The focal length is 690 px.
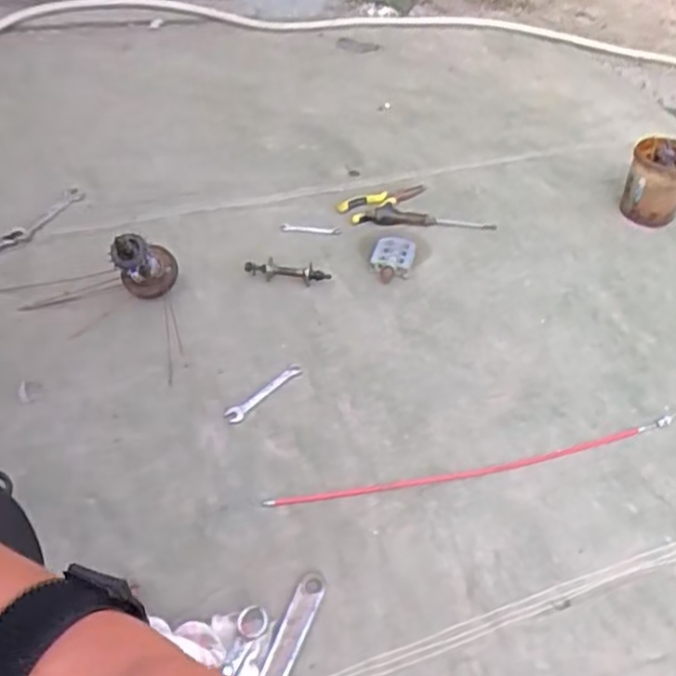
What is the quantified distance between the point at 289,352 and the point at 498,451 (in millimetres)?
334

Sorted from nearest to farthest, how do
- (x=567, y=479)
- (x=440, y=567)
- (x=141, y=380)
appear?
(x=440, y=567) < (x=567, y=479) < (x=141, y=380)

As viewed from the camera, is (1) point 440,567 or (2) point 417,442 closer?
(1) point 440,567

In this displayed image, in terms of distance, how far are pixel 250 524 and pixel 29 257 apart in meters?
0.63

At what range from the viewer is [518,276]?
1.14 m

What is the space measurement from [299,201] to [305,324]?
333 mm

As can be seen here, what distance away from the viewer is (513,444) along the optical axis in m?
0.93

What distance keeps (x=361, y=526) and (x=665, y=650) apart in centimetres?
35.7

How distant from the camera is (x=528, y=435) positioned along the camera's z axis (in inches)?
37.11

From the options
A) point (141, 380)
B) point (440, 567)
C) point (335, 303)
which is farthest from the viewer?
point (335, 303)

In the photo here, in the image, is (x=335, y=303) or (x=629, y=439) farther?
(x=335, y=303)

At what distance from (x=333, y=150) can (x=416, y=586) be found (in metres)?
0.89

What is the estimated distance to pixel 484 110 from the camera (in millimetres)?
1440

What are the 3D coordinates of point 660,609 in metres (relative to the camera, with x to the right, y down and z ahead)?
(0.363, 0.306, 0.772)

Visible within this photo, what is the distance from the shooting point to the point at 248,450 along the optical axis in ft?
2.98

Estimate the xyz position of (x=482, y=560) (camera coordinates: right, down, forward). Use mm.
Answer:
(170, 261, 812)

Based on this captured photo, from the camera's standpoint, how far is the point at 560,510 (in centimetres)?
85.9

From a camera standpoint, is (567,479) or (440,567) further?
(567,479)

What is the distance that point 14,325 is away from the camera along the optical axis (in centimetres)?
108.4

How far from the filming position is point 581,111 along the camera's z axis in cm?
147.7

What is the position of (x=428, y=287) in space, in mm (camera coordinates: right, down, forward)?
(146, -81, 1121)

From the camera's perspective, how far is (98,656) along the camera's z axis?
0.20m

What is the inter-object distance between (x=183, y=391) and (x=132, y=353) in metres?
0.10
